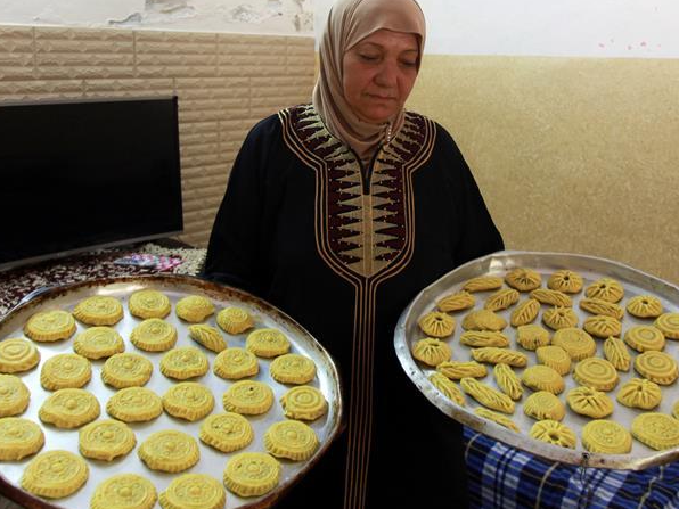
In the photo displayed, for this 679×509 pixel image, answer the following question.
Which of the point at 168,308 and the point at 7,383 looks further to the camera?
the point at 168,308

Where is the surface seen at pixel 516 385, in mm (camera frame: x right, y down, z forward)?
(316, 234, 1191)

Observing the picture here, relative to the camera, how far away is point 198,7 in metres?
2.90

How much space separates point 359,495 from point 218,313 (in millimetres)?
453

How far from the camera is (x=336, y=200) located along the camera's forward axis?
1.32 metres

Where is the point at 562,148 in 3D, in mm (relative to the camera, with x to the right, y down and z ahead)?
(876, -417, 2614)

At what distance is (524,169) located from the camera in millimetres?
2748

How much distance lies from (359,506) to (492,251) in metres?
0.62

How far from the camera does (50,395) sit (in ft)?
3.61

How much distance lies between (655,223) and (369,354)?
1.56 metres

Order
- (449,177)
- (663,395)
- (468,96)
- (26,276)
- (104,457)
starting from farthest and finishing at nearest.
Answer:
1. (468,96)
2. (26,276)
3. (449,177)
4. (663,395)
5. (104,457)

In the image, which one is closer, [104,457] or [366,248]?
[104,457]

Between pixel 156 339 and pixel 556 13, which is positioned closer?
pixel 156 339

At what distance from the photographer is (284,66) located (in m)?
3.31

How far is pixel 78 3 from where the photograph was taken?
2.52 metres

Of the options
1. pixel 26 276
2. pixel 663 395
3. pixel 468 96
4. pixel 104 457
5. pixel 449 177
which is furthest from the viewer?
pixel 468 96

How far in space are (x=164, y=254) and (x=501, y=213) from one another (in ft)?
4.62

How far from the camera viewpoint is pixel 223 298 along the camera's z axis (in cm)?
136

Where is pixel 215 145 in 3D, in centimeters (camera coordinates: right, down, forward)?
(-57, -50, 309)

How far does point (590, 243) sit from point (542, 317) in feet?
4.29

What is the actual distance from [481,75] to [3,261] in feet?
6.51

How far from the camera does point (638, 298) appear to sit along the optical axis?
141cm

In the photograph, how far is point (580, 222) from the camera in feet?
8.53
